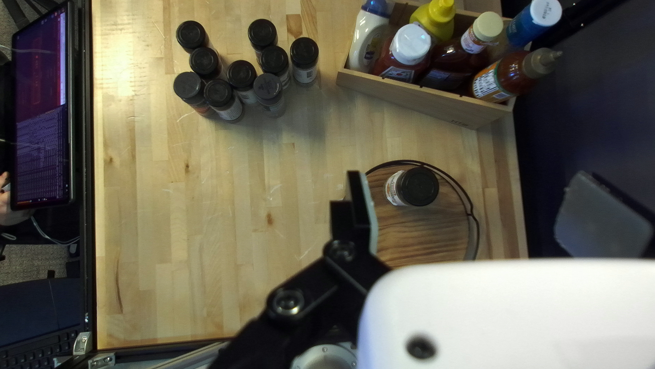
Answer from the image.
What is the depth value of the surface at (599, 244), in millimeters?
128 millimeters
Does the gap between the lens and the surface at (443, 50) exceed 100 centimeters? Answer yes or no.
no
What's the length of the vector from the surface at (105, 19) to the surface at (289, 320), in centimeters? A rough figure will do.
76 centimeters
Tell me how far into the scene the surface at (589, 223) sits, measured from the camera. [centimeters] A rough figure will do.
13 centimeters
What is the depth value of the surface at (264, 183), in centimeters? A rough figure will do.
64 centimeters
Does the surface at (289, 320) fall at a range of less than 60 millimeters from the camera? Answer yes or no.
no
